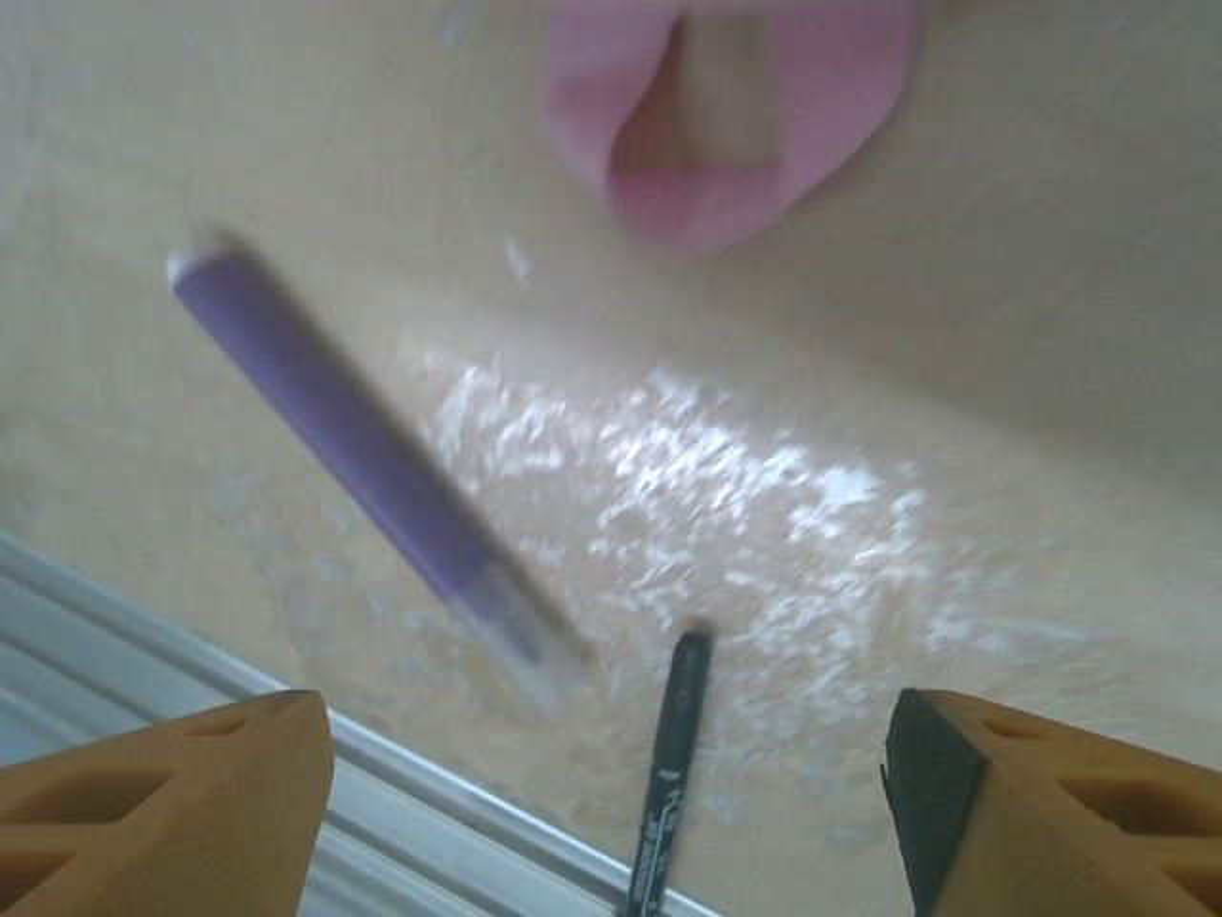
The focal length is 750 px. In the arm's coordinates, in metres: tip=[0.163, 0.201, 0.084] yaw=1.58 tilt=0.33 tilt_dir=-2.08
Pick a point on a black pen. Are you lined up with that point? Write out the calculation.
Black pen: pixel (667, 784)
Spot straight below the gripper: (713, 515)
Offset right in the picture ≈ -0.007 m
Offset up in the picture ≈ -0.067 m
Picture right, in the arm's axes = (cos(yaw), sin(yaw)) = (cos(1.58), sin(1.58)) = (-0.009, 1.000)
Picture up, in the arm's axes = (-sin(yaw), cos(yaw)) = (-1.000, -0.009)
Move = offset right · picture right + offset up · picture up = -0.007 · (-0.009, 1.000) + (-0.067) · (-1.000, -0.009) = (0.067, -0.006) m
Target = tip + move = (0.163, 0.201) + (0.067, -0.006) = (0.230, 0.195) m
Distance to move = √(0.067² + (-0.006)²) = 0.067 m
Lined up (within 0.02 m)? 0.067 ≥ 0.02, so no
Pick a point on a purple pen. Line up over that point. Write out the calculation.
Purple pen: pixel (354, 461)
Spot straight below the gripper: (713, 515)
Offset right in the picture ≈ -0.082 m
Offset up in the picture ≈ 0.008 m
Picture right, in the arm's axes = (cos(yaw), sin(yaw)) = (cos(1.58), sin(1.58)) = (-0.009, 1.000)
Picture up, in the arm's axes = (-sin(yaw), cos(yaw)) = (-1.000, -0.009)
Move = offset right · picture right + offset up · picture up = -0.082 · (-0.009, 1.000) + 0.008 · (-1.000, -0.009) = (-0.007, -0.082) m
Target = tip + move = (0.163, 0.201) + (-0.007, -0.082) = (0.156, 0.119) m
Distance to move = √((-0.007)² + (-0.082)²) = 0.082 m
Lined up already (within 0.02 m)? 0.082 ≥ 0.02, so no
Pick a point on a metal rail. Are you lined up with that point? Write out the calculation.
Metal rail: pixel (119, 654)
Spot straight below the gripper: (713, 515)
Offset right in the picture ≈ -0.189 m
Offset up in the picture ≈ -0.071 m
Picture right, in the arm's axes = (cos(yaw), sin(yaw)) = (cos(1.58), sin(1.58)) = (-0.009, 1.000)
Picture up, in the arm's axes = (-sin(yaw), cos(yaw)) = (-1.000, -0.009)
Move = offset right · picture right + offset up · picture up = -0.189 · (-0.009, 1.000) + (-0.071) · (-1.000, -0.009) = (0.073, -0.188) m
Target = tip + move = (0.163, 0.201) + (0.073, -0.188) = (0.236, 0.013) m
Distance to move = √(0.073² + (-0.188)²) = 0.202 m
Lined up (within 0.02 m)? 0.202 ≥ 0.02, so no
